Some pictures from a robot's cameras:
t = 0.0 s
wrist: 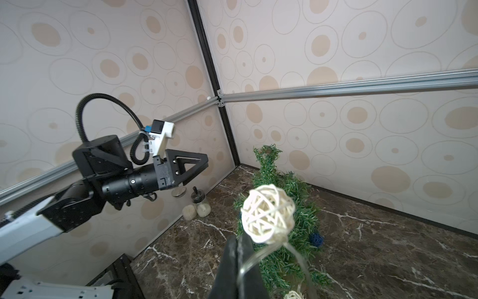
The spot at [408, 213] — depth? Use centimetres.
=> Looks like 59.9 cm.
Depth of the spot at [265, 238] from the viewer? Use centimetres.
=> It's about 8.0 cm away.
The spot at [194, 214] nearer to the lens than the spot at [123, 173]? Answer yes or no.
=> no
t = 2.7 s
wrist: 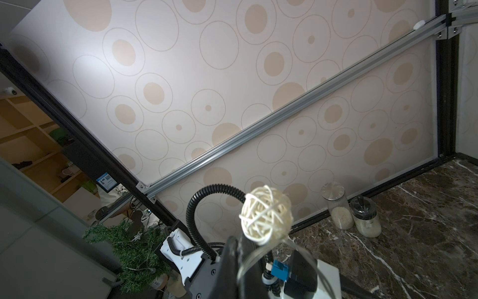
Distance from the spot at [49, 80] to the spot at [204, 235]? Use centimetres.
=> Roughly 70.7 cm.
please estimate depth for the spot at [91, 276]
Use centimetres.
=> Roughly 204.0 cm.
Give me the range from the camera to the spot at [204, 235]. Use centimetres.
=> Somewhere near 74.0 cm.
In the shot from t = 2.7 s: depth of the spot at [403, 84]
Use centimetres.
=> It's roughly 52.3 cm from the lens.
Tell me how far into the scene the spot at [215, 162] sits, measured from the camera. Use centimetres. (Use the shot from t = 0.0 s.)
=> Depth: 104.0 cm.
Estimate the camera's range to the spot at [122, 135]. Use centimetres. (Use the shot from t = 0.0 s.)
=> It's about 66.3 cm away.
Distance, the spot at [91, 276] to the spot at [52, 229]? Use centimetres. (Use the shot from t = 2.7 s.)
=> Around 68.7 cm.
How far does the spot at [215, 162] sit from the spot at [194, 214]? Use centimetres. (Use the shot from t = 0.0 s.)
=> My estimate is 33.2 cm.
